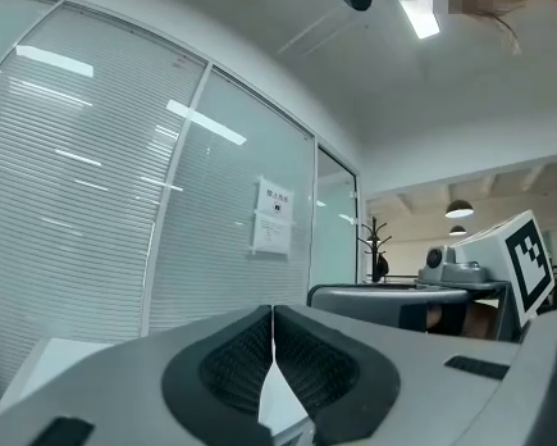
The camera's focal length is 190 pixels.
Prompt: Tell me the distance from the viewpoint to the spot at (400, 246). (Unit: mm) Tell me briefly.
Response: 3832 mm or so.

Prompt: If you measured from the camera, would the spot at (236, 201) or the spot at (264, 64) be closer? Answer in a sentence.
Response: Pretty sure it's the spot at (236, 201).

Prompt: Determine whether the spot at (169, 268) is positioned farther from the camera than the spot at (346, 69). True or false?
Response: false

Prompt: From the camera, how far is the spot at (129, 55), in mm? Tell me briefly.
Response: Depth: 626 mm.

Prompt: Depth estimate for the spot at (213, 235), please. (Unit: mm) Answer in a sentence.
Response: The depth is 933 mm.

